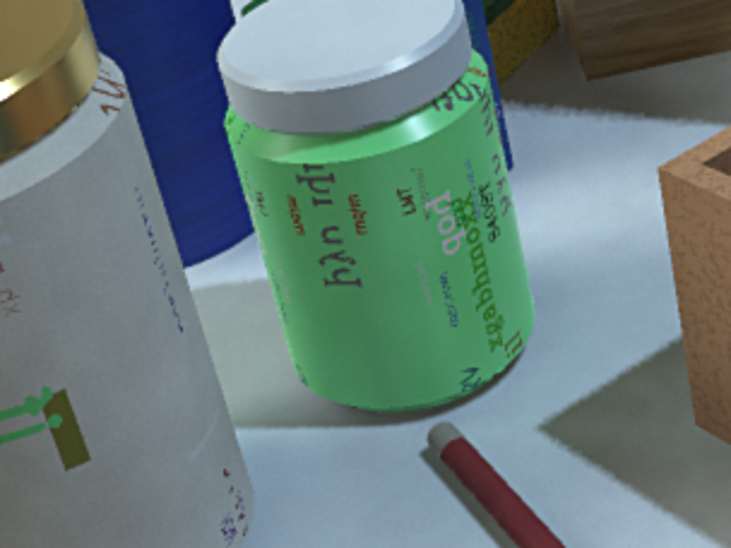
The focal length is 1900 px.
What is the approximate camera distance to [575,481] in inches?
18.23

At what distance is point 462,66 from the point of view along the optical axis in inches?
18.34

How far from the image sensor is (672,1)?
625 millimetres

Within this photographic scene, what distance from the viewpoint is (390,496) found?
0.47 meters

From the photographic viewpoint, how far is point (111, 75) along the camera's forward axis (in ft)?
1.37
